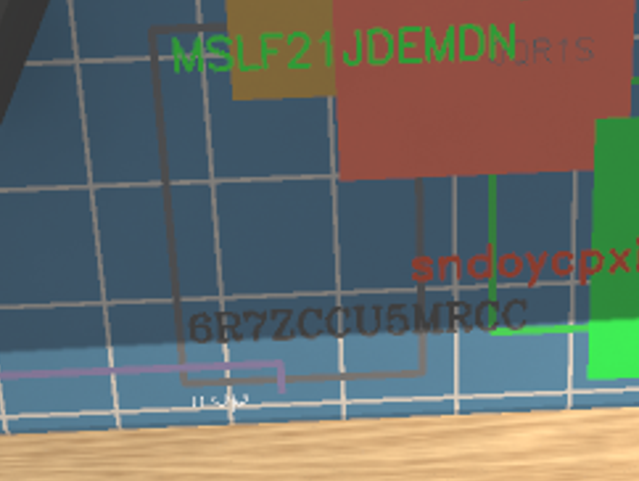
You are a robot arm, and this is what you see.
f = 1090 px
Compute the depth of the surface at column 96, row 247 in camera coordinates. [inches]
9.4
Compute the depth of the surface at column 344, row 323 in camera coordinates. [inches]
9.5
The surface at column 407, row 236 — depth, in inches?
9.3
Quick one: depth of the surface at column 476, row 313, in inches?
9.5
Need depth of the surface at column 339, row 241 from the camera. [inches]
9.3
